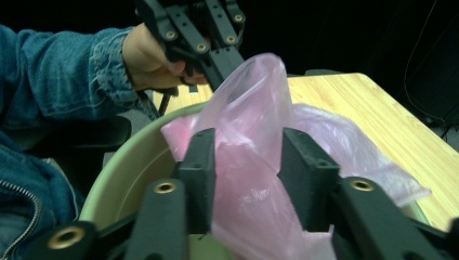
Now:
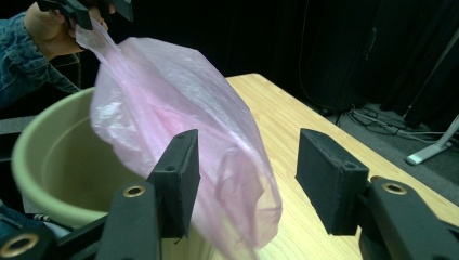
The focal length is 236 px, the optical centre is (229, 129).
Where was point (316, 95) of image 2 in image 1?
[421, 100]
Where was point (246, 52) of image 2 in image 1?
[341, 36]
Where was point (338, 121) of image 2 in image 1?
[445, 135]
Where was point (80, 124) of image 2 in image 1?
[160, 156]
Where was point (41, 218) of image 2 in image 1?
hidden
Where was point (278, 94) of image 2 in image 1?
[391, 108]
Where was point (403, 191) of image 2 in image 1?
on the gripper
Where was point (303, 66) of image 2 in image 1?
[413, 62]
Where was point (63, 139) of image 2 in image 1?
[137, 181]
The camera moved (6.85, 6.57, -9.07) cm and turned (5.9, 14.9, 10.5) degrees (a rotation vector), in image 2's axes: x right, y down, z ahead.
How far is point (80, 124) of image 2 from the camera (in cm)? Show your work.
Same point in image 1: (160, 156)
Lens distortion: small
With the camera's turn undone = (160, 156) rotated by (-5.9, -14.9, -10.5) degrees = (94, 206)
Disparity in y = 206 - 124 = 82 px
Pixels from centre = 206 - 129 = 77 px
Depth = (focal length * move down - pixels from centre * move ahead) / disparity = (236 * 6.57 - 77 * (-9.07)) / 82 = (1550.52 - (-698.39)) / 82 = 2248.91 / 82 = 27.4 cm
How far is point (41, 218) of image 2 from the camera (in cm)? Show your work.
Same point in image 1: hidden, so can't triangulate
Estimated depth: about 39.1 cm
